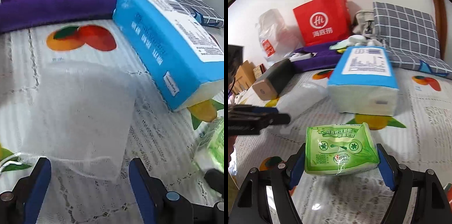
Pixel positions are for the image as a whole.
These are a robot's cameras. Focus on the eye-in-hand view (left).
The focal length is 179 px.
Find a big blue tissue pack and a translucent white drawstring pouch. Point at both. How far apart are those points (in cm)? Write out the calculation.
Big blue tissue pack: at (175, 54), depth ≈ 14.0 cm
Translucent white drawstring pouch: at (81, 118), depth ≈ 15.1 cm
Difference in the image plane ≈ 10.1 cm
Depth difference = 15.1 - 14.0 = 1.1 cm
Straight-line distance = √(difference in the image plane² + depth difference²) = √(10.1² + 1.1²) = 10.2 cm
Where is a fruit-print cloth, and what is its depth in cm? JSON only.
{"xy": [93, 219], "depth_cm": 11.5}
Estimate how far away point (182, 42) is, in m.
0.138
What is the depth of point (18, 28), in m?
0.187
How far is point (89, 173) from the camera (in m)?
0.131
